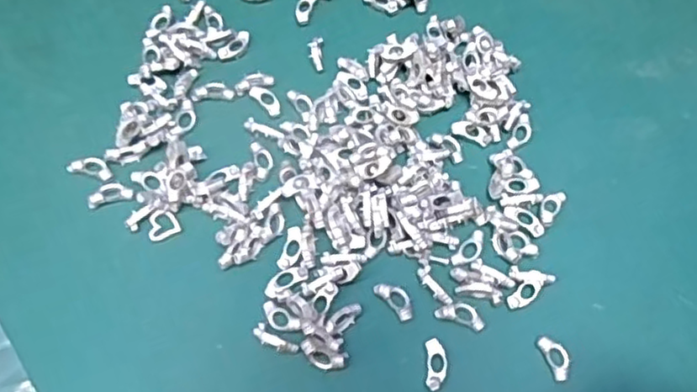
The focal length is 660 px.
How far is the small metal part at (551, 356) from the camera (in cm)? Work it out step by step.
Opposite edges: (542, 336), (565, 381)
True size ≈ 2.2 cm
Apparent size = √((565 - 542)² + (381 - 336)²) = 51 px
Depth = focal length · true size / apparent size = 660 · 2.2 / 51 = 28.5 cm
